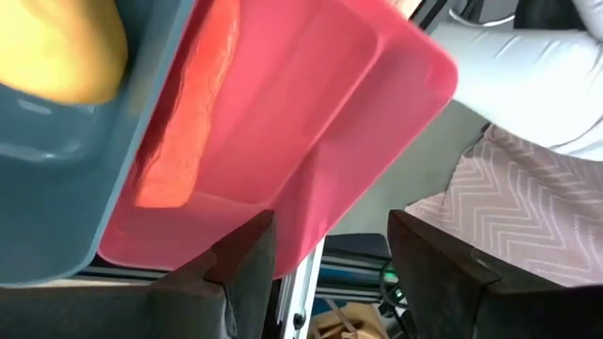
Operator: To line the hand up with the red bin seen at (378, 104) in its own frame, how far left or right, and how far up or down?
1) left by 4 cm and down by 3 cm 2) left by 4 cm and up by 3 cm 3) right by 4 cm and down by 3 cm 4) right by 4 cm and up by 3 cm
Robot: 4
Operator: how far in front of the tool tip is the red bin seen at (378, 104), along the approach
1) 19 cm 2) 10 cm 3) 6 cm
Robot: 2
